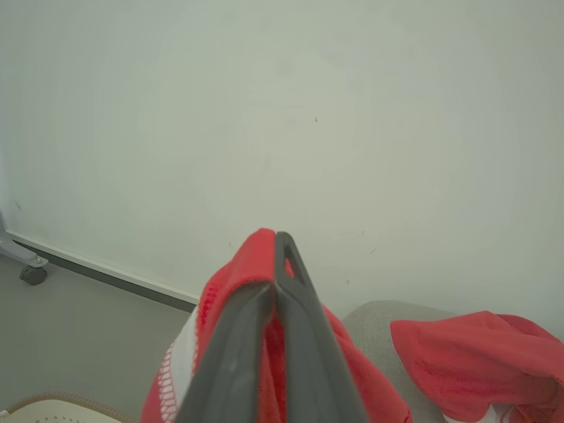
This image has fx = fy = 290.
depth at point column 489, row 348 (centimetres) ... 23.5
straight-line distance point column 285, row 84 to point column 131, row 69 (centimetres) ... 35.0
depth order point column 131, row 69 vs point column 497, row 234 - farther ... point column 131, row 69
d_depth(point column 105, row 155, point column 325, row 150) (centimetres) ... 15.6
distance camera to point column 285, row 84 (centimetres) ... 56.2
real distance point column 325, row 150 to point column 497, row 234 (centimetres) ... 36.4
